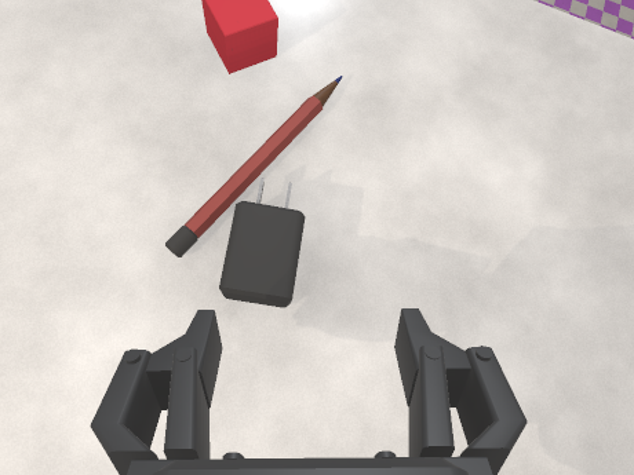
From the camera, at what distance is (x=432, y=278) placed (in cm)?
20.3

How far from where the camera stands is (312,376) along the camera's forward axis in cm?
18.4

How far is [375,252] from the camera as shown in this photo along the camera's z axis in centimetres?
20.3

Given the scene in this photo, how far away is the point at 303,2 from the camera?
9.39 inches

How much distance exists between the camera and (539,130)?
235mm

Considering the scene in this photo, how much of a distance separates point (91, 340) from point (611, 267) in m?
0.249

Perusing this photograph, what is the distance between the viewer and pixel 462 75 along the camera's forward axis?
23.8 cm

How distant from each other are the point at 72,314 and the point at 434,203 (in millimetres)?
175

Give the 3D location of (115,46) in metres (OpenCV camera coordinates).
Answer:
(-0.102, -0.096, 0.216)

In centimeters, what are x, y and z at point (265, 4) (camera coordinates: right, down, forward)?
(-2.4, -10.8, 20.2)

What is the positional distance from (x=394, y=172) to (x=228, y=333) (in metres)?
0.113

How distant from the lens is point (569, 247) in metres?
0.217

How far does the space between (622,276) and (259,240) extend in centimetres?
18.3

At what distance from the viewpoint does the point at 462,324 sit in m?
0.199

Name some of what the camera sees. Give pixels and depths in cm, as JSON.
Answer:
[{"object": "pencil", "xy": [248, 172], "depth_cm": 19.7}, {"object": "plug", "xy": [262, 252], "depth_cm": 17.2}, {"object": "block", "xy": [240, 22], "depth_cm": 19.7}]
